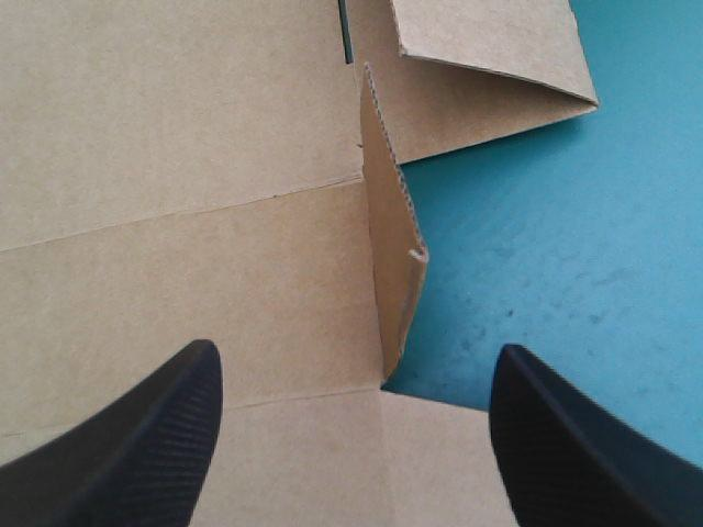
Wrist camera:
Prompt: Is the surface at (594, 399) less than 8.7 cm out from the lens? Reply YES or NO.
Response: NO

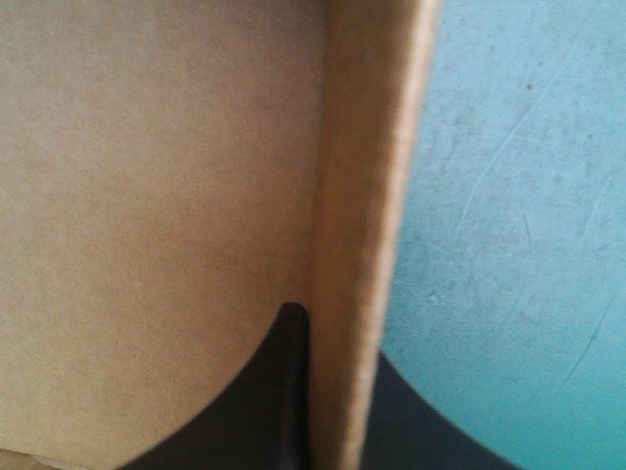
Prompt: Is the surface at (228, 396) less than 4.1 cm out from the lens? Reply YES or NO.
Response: NO

